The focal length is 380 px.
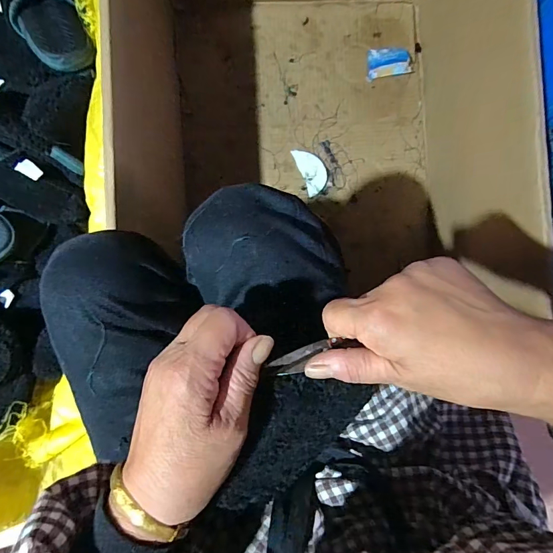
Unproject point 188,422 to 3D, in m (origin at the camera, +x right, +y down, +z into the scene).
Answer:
(-0.045, 0.075, 0.195)

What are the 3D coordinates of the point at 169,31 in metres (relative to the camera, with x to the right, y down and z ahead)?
(-0.193, -0.444, 0.686)

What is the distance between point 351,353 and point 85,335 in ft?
0.62

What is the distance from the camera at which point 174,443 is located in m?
0.19

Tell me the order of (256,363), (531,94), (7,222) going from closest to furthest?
1. (256,363)
2. (531,94)
3. (7,222)

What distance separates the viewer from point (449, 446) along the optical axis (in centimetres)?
32.8

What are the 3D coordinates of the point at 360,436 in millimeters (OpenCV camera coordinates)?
(66, 126, 298)

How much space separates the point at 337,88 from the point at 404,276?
0.62m

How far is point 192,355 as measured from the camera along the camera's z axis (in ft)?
0.68

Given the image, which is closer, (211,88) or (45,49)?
(45,49)

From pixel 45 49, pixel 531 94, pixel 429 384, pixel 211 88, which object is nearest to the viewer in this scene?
pixel 429 384

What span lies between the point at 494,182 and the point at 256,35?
0.51 metres

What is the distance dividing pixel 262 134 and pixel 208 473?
2.100ft

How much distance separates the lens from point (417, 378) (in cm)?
20.3

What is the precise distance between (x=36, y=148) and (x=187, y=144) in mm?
259

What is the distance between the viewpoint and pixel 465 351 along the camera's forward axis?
191 millimetres

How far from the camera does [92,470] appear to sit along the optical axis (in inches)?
9.71

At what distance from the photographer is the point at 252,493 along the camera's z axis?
23.8 centimetres

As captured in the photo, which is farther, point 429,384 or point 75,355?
point 75,355

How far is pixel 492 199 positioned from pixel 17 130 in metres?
0.65

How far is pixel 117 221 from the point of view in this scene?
0.42m

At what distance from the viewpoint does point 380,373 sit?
0.708 ft

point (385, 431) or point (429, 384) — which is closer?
point (429, 384)
